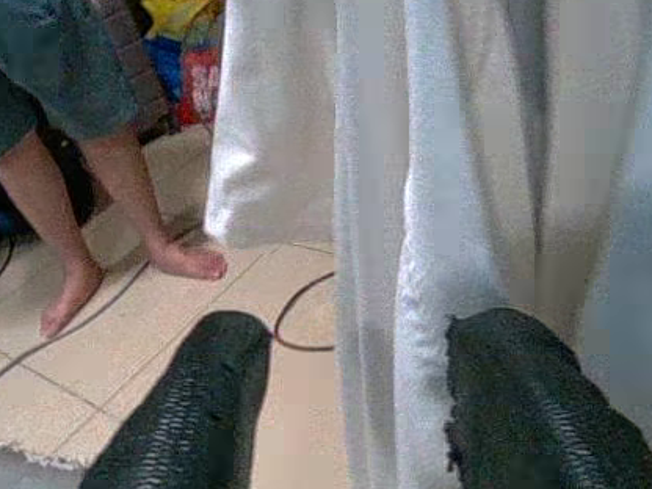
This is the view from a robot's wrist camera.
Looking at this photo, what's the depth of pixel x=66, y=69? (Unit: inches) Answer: roughly 41.5 in
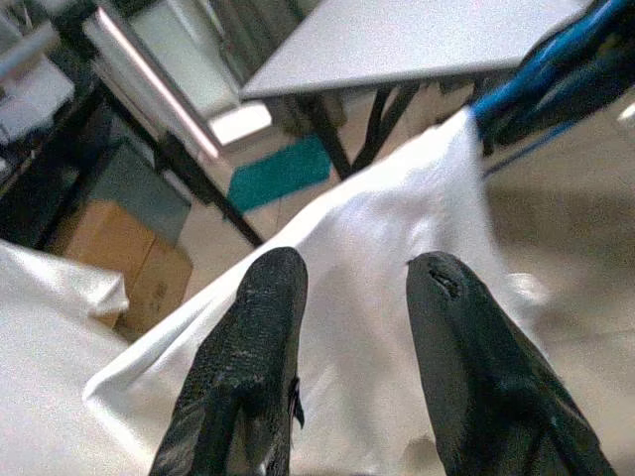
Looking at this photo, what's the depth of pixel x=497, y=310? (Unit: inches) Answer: roughly 2.8 in
